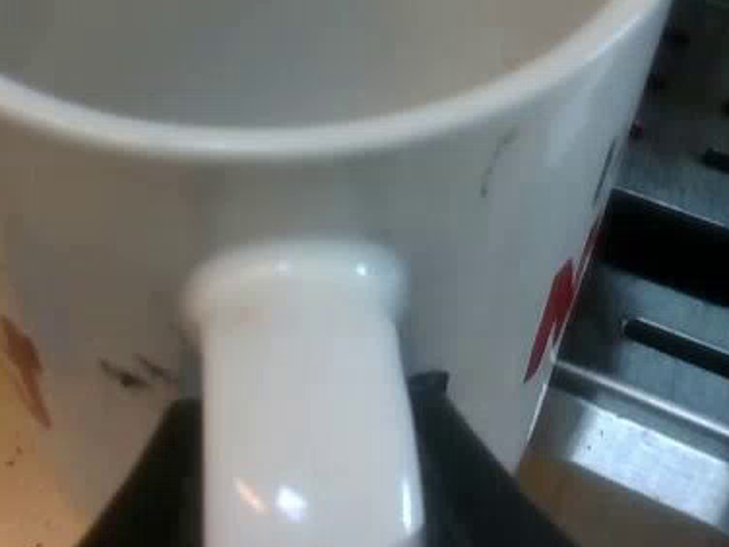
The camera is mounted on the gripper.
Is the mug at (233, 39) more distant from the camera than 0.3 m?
nope

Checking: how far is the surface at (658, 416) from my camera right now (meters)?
about 0.213 m

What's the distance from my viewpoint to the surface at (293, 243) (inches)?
about 4.0 in

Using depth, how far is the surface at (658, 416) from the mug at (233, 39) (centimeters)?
about 10.0 cm

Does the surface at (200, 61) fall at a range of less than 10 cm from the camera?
nope

